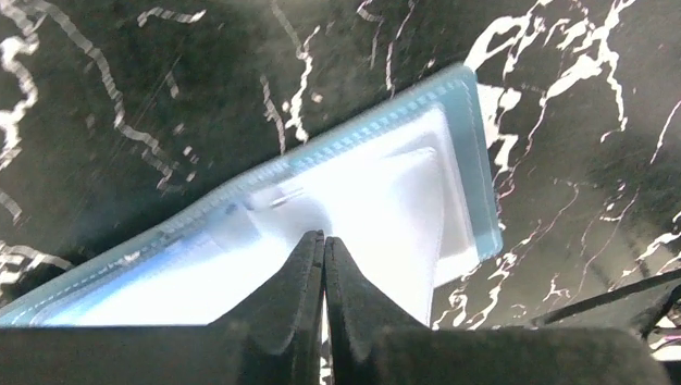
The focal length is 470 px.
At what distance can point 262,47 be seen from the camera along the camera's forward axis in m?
0.11

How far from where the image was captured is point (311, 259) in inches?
4.72

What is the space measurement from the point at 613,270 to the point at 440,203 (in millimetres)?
175

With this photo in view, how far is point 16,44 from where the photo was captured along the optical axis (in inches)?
3.63

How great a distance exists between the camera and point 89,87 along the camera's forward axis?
103mm

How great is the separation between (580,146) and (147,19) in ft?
0.52

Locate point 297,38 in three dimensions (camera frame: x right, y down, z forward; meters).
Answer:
(-0.010, -0.037, 0.112)

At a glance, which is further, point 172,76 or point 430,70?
point 430,70

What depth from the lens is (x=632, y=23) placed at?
144 mm

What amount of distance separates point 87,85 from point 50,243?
5.4 cm

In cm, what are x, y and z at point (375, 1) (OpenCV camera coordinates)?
(0.8, -4.5, 11.2)

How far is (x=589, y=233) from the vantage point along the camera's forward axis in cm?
23.8

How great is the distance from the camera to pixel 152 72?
0.347 ft

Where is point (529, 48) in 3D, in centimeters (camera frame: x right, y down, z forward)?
(5.5, -4.2, 13.8)

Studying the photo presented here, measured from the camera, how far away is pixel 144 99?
0.11 m

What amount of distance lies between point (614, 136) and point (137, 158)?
17.2cm

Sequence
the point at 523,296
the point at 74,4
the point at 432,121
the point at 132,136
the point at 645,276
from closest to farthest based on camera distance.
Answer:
1. the point at 74,4
2. the point at 132,136
3. the point at 432,121
4. the point at 523,296
5. the point at 645,276

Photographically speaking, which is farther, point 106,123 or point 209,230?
point 209,230

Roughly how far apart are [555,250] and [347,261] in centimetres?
16.3

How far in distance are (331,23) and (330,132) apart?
33 mm

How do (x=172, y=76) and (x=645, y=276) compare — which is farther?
(x=645, y=276)

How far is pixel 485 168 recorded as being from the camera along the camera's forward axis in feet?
0.56

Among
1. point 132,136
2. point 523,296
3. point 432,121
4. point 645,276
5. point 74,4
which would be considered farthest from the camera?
point 645,276
